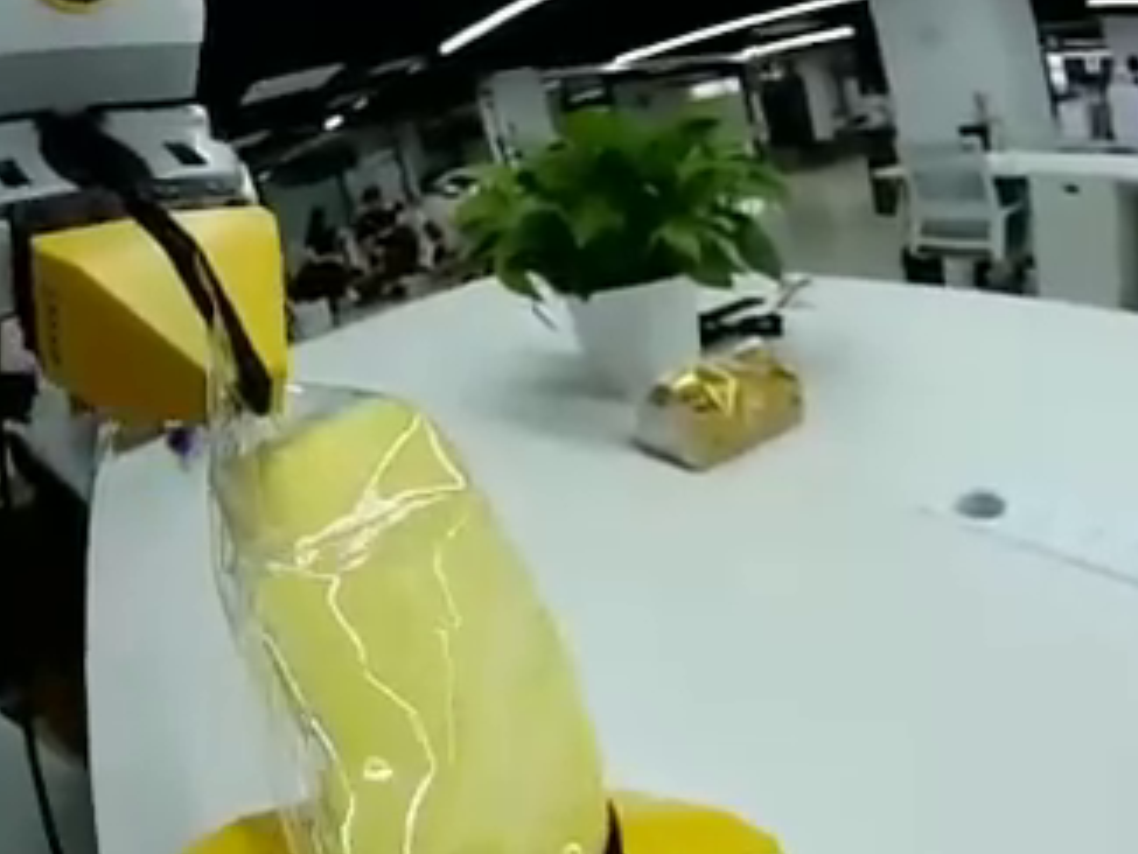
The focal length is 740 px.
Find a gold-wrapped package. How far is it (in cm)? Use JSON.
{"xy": [737, 400], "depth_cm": 60.4}
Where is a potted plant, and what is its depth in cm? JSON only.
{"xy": [635, 211], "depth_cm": 70.6}
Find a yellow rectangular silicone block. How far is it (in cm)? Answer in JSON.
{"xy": [418, 820], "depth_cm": 7.8}
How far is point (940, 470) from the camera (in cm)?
49.6
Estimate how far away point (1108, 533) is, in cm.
35.6
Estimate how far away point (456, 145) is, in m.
5.400
